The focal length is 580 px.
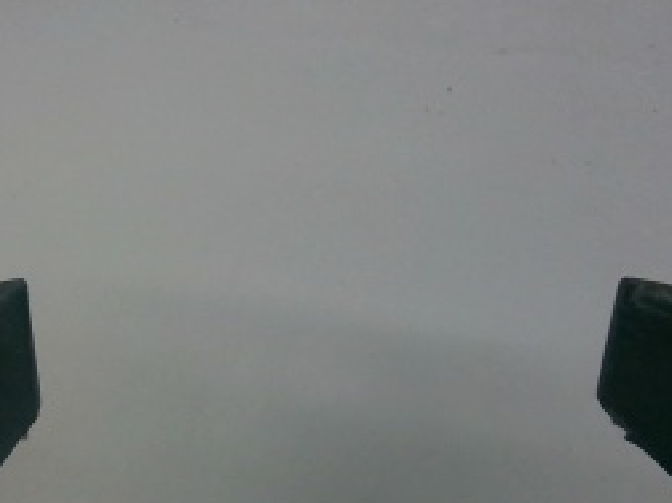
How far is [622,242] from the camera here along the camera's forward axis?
0.20 metres

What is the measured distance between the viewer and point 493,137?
0.763 ft

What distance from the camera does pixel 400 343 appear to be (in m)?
0.18

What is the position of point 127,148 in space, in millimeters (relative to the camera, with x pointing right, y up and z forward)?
(-86, 42, 231)

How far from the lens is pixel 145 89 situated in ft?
0.83

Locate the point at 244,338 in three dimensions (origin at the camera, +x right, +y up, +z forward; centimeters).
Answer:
(-2.9, -2.7, 18.0)

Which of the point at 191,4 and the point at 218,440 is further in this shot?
the point at 191,4

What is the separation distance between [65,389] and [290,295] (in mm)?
76

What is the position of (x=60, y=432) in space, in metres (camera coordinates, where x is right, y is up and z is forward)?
(-0.081, -0.053, 0.160)

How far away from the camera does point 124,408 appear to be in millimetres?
165

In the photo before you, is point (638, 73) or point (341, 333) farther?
point (638, 73)

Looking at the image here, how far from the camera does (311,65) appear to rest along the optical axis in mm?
262

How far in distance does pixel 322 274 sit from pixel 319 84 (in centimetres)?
9.9

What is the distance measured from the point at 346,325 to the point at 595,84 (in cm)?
15.2

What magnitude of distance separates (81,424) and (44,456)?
1.3 centimetres

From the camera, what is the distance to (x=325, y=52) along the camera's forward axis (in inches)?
10.51

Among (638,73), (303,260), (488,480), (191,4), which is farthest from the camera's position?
(191,4)

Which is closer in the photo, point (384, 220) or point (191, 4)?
point (384, 220)

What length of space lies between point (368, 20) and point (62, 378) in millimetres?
211

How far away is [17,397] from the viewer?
0.08m

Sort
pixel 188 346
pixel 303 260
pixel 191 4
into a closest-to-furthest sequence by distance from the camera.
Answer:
pixel 188 346
pixel 303 260
pixel 191 4

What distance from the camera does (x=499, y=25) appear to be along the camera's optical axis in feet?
0.91

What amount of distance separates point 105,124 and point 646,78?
22.4cm
